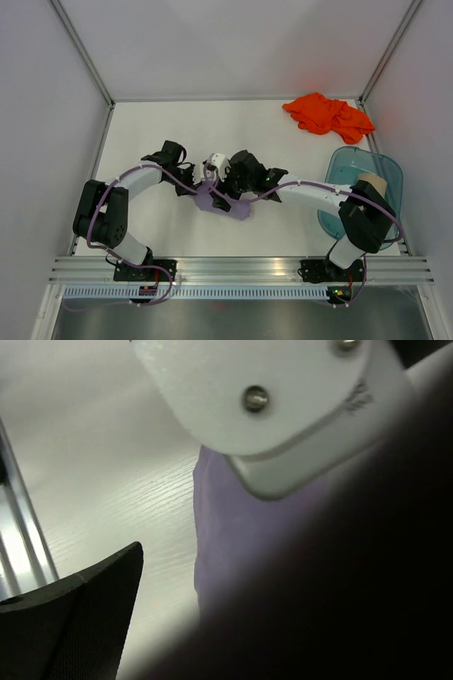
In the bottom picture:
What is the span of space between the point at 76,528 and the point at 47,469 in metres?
0.067

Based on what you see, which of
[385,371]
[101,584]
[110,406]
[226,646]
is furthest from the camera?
[110,406]

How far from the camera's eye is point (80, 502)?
0.268 metres

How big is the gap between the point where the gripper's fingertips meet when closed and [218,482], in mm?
100

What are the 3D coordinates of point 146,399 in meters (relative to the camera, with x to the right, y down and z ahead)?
(-0.075, -0.105, 0.260)

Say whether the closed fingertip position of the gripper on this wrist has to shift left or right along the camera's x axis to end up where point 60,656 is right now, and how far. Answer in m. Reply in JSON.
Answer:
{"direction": "left", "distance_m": 0.044}

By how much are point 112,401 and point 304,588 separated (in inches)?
9.75

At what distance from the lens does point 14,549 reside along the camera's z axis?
27.6 centimetres

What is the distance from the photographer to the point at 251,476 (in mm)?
69

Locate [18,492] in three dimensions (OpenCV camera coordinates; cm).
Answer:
(-21.1, -1.8, 27.8)

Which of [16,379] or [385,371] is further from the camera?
[16,379]

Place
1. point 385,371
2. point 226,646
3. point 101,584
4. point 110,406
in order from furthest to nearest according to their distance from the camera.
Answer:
point 110,406 → point 226,646 → point 101,584 → point 385,371

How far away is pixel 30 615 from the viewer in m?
0.064

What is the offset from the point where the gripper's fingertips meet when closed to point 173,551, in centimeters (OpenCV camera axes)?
(-4.5, 1.6, 10.4)

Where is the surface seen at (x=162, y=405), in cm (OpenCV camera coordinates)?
(-5.9, -9.8, 25.8)

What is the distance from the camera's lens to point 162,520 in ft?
0.837

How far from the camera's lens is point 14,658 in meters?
0.062

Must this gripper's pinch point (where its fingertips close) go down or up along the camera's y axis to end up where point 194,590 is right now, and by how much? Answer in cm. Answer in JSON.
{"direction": "down", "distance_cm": 5.2}

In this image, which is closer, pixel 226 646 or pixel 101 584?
pixel 101 584

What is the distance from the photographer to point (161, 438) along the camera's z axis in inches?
10.13

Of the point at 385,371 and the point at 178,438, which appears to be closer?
the point at 385,371

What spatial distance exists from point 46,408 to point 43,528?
121 mm

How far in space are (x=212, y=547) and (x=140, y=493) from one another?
8.6cm

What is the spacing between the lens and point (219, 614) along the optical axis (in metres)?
0.242

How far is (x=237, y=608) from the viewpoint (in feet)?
0.787

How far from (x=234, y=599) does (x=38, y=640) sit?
0.610 ft

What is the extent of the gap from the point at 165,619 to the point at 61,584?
0.177 m
